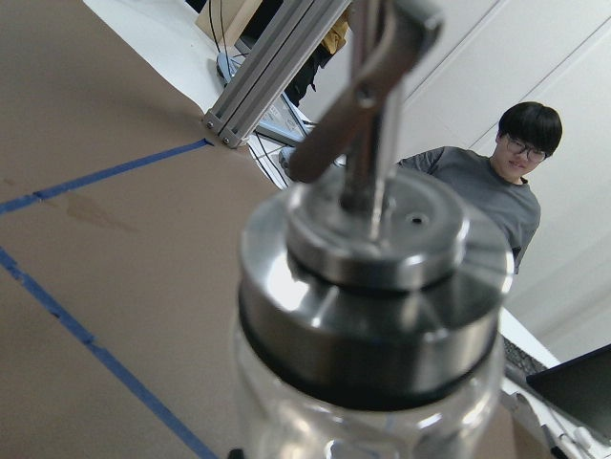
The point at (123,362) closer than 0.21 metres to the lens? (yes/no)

no

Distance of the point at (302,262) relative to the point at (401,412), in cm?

around 6.5 centimetres

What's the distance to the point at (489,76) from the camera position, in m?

around 2.243 metres

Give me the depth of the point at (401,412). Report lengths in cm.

around 15.9 centimetres

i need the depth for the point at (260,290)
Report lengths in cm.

around 15.6 centimetres

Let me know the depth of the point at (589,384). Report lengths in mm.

around 685 millimetres

